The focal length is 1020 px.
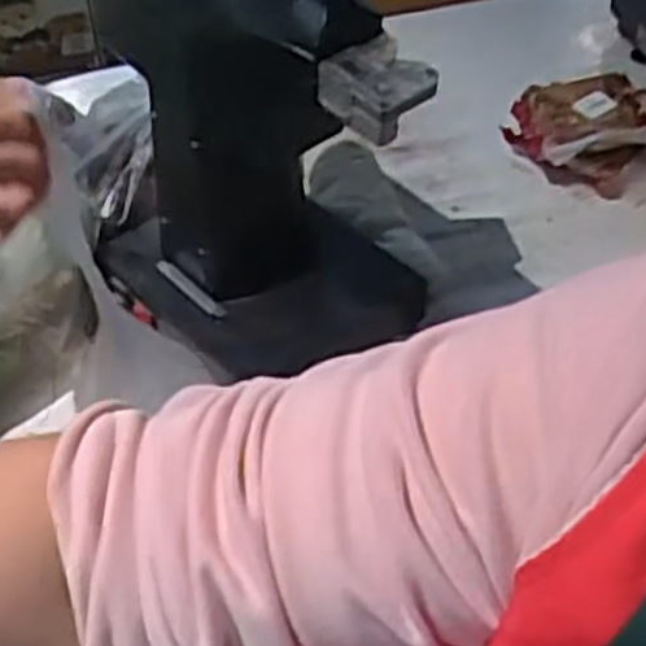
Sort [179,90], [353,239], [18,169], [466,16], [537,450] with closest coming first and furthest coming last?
[537,450] → [18,169] → [179,90] → [353,239] → [466,16]

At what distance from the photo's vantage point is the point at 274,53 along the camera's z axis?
67.7cm

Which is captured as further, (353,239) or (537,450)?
(353,239)

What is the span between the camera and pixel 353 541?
289 millimetres

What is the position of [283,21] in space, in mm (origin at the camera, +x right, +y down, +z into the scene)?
(-26, -191, 666)

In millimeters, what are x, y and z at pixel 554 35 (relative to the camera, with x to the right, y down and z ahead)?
(265, -329, 1228)

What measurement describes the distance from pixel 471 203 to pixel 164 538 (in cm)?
81.1

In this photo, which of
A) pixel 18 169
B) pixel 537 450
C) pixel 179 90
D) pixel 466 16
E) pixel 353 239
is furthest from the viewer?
pixel 466 16

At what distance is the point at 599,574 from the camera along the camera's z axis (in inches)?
9.59

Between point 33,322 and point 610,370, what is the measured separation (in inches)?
27.20

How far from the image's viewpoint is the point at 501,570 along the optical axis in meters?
0.280

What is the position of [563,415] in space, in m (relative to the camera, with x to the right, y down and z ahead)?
(0.062, 0.024, 0.267)

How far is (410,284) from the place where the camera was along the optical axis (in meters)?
0.939

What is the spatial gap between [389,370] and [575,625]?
0.099 meters

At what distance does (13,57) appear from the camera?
2700 millimetres

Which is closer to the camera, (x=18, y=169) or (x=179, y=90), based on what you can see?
(x=18, y=169)

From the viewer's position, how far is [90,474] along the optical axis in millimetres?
319

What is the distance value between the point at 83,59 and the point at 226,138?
6.567 ft

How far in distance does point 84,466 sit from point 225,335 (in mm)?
558

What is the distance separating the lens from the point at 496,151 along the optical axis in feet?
3.641

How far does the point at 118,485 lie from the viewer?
1.051 feet

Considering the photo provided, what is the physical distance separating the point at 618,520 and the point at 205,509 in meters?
0.120

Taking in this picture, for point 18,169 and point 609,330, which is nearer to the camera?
point 609,330
